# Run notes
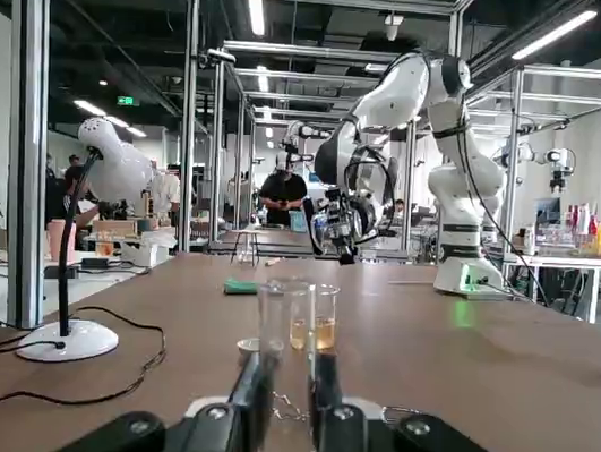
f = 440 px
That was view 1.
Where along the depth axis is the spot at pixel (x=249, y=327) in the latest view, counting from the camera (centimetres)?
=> 84.9
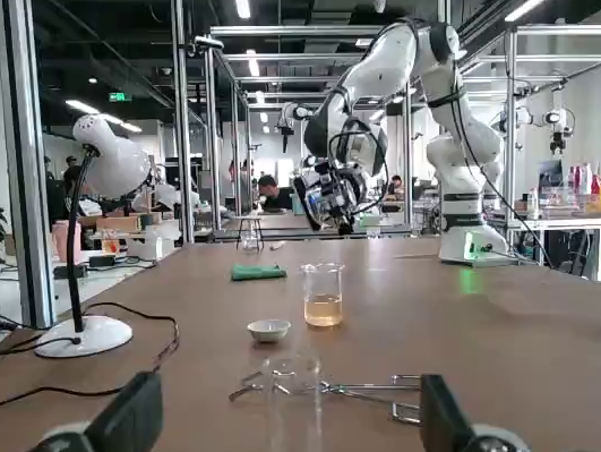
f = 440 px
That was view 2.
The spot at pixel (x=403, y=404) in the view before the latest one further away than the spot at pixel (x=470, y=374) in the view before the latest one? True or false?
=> false
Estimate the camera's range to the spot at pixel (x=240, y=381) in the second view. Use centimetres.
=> 54.3
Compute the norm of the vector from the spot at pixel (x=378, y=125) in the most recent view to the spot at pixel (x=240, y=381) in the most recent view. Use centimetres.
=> 61.6
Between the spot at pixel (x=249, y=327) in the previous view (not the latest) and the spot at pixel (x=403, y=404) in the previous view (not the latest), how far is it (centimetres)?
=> 39.1
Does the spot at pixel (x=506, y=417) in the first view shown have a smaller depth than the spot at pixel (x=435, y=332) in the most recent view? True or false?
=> true
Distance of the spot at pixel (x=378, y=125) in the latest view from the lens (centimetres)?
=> 93.7
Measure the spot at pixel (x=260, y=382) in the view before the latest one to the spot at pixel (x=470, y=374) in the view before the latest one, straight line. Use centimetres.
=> 60.2
